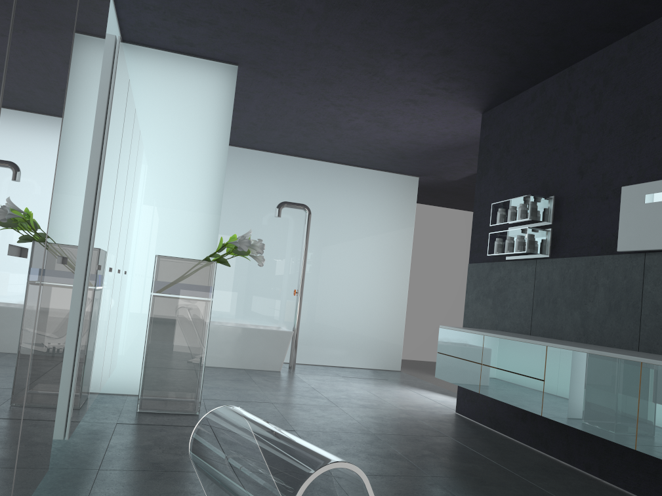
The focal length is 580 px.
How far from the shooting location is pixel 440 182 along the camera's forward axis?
11.7m

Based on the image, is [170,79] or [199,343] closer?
[199,343]

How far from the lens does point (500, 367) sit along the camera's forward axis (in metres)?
5.01

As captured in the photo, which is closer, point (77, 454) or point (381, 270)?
point (77, 454)

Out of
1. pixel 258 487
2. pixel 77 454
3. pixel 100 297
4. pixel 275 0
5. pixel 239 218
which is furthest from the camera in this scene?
pixel 239 218

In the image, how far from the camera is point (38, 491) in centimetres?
324

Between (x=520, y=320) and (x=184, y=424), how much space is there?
3500 millimetres

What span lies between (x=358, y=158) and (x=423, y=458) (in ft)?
21.5

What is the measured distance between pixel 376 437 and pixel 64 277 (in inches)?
148

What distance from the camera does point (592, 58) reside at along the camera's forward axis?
551cm

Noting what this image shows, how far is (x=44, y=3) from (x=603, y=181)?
4761 mm

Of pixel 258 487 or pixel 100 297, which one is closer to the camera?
pixel 258 487

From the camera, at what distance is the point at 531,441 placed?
5.65 metres

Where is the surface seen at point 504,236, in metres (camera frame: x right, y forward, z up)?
(1.93, 6.46, 0.13)

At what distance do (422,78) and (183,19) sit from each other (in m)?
2.61

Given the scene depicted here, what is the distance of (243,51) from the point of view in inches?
248

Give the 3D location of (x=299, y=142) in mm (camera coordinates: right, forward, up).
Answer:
(-528, 9798, 1763)

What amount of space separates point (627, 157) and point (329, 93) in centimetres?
366

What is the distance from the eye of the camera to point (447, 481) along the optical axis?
4245mm

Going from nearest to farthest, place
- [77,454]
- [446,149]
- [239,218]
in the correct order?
[77,454] → [446,149] → [239,218]

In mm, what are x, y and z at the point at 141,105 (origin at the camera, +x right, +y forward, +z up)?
(-2065, 6377, 1545)

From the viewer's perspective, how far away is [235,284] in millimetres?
10332

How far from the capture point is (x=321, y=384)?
8.40m
